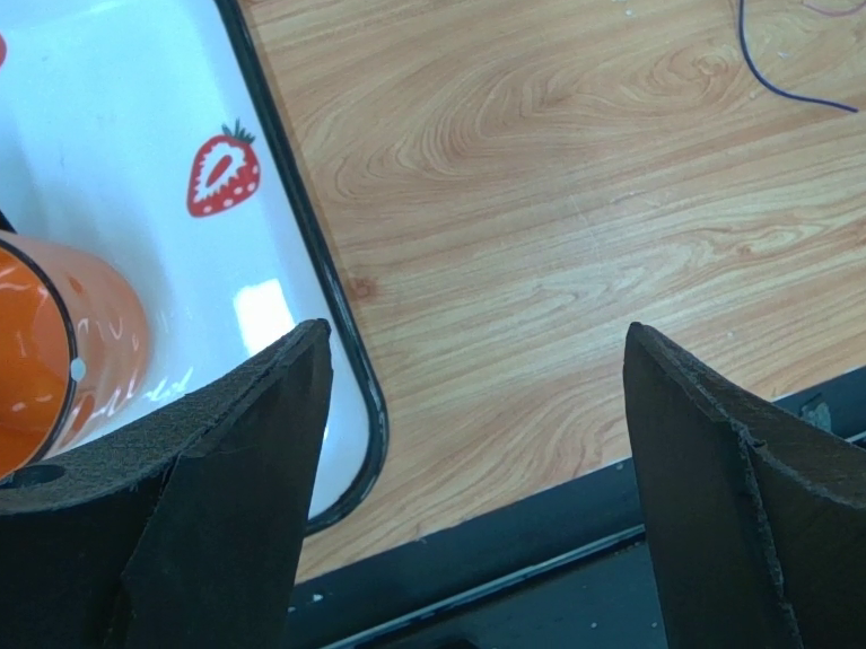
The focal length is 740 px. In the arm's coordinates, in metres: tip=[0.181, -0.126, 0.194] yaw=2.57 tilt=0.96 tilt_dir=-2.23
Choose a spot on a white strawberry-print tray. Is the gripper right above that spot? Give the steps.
White strawberry-print tray: pixel (61, 75)
Going straight down, the gripper lands at: (427, 322)
Offset right in the picture ≈ -0.162 m
Offset up in the picture ≈ 0.105 m
Picture right, in the arm's axes = (cos(yaw), sin(yaw)) = (cos(2.57), sin(2.57)) = (-0.841, 0.541)
Picture up, in the arm's axes = (-sin(yaw), cos(yaw)) = (-0.541, -0.841)
Move = offset right × picture right + offset up × picture up = -0.162 × (-0.841, 0.541) + 0.105 × (-0.541, -0.841) = (0.079, -0.176) m
Target = tip + move = (0.181, -0.126) + (0.079, -0.176) = (0.260, -0.302) m
Distance to move = √(0.079² + (-0.176)²) = 0.193 m
Lined up (within 0.02 m)? 0.193 ≥ 0.02, so no
